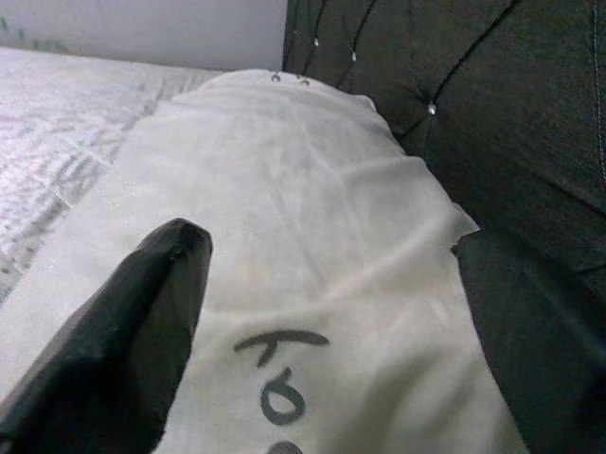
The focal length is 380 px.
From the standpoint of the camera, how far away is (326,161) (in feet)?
0.86

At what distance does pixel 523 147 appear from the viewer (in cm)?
30.7

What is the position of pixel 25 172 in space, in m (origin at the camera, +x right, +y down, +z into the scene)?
(-0.397, -0.073, 0.548)

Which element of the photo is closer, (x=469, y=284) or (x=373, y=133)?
(x=469, y=284)

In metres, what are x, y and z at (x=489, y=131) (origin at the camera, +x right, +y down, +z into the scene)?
(0.164, -0.082, 0.344)

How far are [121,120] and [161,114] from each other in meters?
0.52

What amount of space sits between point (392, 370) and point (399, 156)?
0.664ft

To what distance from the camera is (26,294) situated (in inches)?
7.17

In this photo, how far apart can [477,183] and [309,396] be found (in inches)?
11.36

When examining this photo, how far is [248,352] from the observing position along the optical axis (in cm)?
14.5

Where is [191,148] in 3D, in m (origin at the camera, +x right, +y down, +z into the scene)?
(-0.085, -0.057, 0.291)

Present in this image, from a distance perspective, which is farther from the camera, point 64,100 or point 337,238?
point 64,100

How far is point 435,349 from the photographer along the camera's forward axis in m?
0.15

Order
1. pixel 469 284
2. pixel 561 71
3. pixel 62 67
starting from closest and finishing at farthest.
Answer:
pixel 469 284, pixel 561 71, pixel 62 67

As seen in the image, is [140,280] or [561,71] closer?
[140,280]

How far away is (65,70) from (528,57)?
1146mm

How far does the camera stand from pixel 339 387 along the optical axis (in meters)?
0.14

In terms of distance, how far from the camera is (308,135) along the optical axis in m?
0.30

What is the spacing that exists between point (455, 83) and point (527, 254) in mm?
359

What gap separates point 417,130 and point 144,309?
1.464 feet

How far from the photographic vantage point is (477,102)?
35.9 cm

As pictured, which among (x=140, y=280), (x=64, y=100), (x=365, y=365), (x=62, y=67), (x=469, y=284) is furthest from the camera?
(x=62, y=67)

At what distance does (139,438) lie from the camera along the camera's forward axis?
0.212 ft
